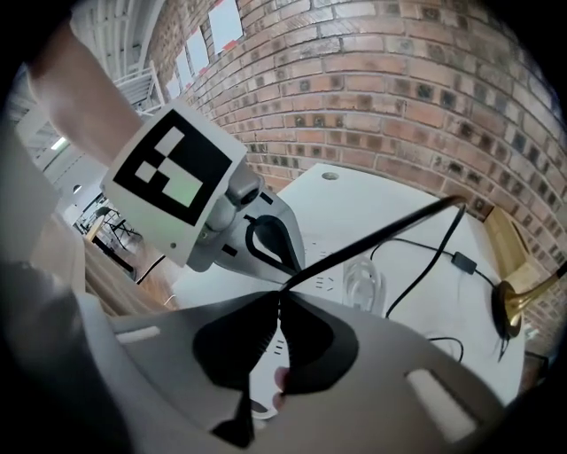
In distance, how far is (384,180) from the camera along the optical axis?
0.364 metres

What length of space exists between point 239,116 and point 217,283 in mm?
751

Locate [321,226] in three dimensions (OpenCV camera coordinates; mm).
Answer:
(78, 5, 269)

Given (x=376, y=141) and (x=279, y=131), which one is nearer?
(x=376, y=141)

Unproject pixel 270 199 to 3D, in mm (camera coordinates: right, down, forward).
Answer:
(-13, -25, 136)

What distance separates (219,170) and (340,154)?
0.478 meters

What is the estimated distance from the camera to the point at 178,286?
0.670 feet

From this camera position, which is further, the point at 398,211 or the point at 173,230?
the point at 398,211

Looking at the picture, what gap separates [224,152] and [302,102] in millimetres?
491

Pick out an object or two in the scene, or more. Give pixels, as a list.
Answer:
- black lamp cable (380, 235)

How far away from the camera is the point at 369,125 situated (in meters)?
0.303

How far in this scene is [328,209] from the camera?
30.1 centimetres

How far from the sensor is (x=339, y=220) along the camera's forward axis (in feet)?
0.899

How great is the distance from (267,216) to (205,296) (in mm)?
185

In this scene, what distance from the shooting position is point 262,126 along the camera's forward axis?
532 millimetres

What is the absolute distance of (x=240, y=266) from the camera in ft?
0.385

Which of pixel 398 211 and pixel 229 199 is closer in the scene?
pixel 229 199

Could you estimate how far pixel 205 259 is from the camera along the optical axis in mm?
98
